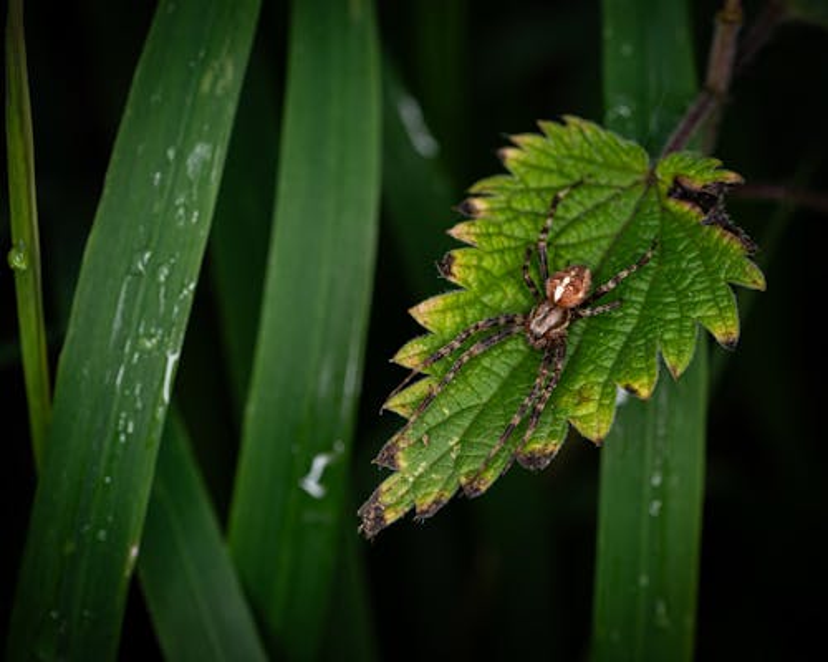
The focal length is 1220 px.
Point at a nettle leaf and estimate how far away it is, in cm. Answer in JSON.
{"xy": [595, 346], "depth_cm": 10.9}
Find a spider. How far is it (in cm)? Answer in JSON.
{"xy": [535, 330], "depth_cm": 11.2}
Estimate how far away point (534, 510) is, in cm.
16.1
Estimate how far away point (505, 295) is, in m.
0.112
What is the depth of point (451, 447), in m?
0.104
